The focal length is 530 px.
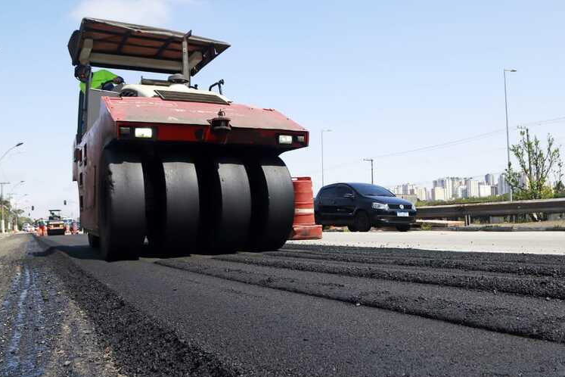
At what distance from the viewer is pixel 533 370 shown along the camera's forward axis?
2039mm

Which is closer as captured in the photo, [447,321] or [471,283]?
[447,321]

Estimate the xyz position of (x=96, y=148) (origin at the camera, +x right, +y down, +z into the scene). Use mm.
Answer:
(-2591, -553, 7447)

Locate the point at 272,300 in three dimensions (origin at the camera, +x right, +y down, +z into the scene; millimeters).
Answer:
(-70, 796, 3786)

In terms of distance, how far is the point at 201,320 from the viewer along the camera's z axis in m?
3.15

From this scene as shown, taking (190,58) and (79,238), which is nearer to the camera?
(190,58)

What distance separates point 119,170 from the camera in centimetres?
655

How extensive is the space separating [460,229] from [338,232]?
3.49m

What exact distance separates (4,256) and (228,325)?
32.9 feet

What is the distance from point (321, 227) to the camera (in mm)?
11288

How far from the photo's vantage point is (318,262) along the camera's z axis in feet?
20.2

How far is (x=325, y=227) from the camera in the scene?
2012 centimetres

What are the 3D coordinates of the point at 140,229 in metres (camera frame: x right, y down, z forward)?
(-1.77, 0.51, 6.63)

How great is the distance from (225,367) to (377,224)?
12426 millimetres

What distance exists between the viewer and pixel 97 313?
142 inches

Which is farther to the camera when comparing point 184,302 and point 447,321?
point 184,302

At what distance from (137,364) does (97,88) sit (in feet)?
25.1

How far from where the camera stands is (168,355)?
2473mm

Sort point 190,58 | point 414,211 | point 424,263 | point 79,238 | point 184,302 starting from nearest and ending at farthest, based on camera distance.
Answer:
1. point 184,302
2. point 424,263
3. point 190,58
4. point 414,211
5. point 79,238

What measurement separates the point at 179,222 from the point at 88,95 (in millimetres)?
3557

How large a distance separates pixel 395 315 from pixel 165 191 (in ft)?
14.0

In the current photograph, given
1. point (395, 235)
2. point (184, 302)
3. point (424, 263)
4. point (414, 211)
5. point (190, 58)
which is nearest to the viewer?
point (184, 302)

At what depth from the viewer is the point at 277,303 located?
3629 mm
